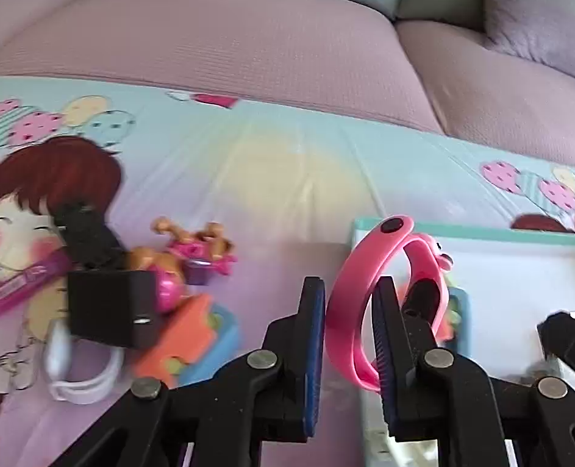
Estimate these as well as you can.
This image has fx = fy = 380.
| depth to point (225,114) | 14.5 inches. |
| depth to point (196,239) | 10.4 inches. |
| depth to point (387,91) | 19.0 inches. |
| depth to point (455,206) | 12.7 inches. |
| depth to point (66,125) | 12.7 inches. |
